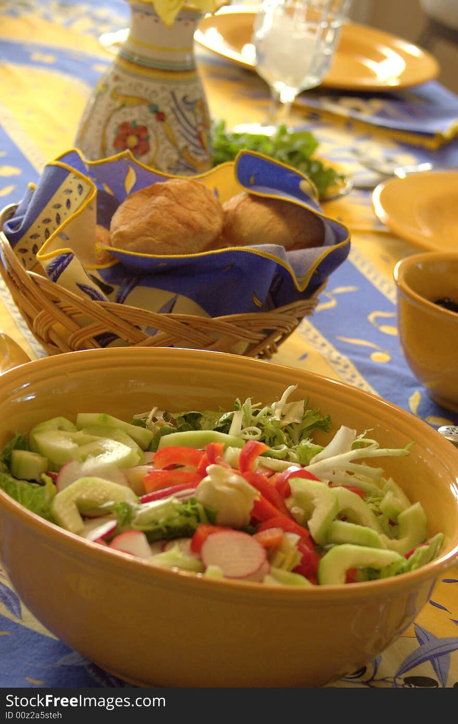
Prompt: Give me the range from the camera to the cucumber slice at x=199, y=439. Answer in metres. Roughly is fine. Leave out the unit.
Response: 0.69

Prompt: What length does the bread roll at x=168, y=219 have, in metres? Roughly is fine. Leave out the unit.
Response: 0.08

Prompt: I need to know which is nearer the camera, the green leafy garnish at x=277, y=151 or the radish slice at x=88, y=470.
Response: radish slice

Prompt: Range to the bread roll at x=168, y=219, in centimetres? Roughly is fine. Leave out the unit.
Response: 86

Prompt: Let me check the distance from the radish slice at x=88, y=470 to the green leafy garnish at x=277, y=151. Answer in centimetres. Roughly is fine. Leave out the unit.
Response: 61

